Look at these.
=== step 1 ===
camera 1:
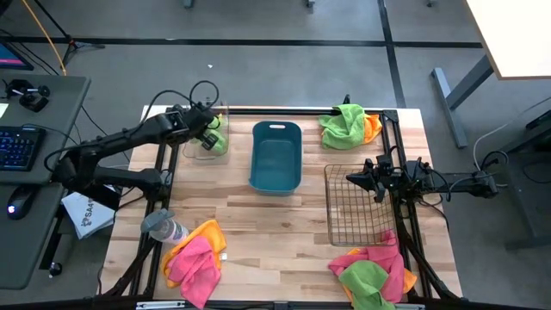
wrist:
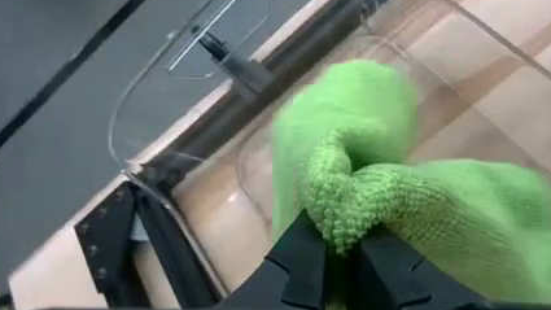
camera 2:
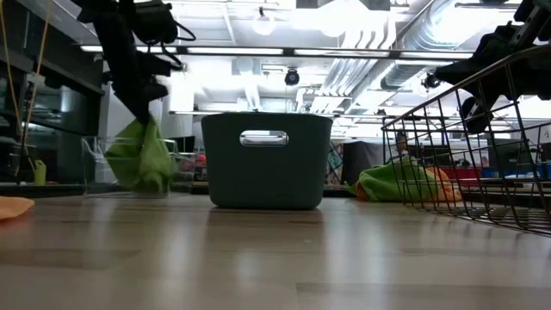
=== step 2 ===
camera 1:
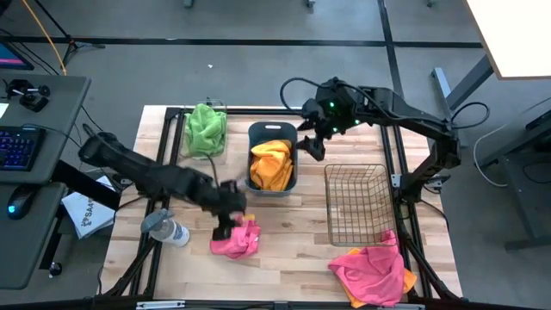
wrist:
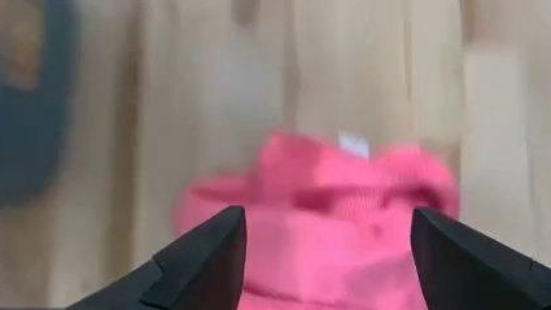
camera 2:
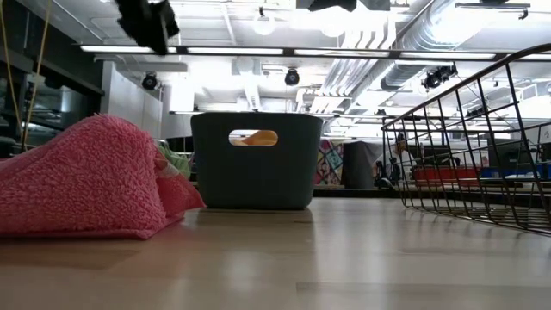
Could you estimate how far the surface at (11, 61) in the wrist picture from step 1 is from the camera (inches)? 81.8 inches
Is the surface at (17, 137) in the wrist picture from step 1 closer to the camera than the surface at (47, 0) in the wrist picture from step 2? no
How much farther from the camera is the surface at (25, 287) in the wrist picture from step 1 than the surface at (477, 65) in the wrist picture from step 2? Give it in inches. 3.4 inches
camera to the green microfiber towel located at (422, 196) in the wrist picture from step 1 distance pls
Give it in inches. 3.8 inches
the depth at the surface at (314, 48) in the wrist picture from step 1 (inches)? 11.6 inches
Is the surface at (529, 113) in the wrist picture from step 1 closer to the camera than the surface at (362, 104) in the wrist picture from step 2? yes
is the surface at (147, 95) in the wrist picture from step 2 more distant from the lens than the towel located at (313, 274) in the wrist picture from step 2 yes
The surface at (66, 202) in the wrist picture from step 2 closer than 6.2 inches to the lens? no
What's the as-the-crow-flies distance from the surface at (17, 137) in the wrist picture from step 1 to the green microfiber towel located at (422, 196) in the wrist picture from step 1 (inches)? 86.2 inches
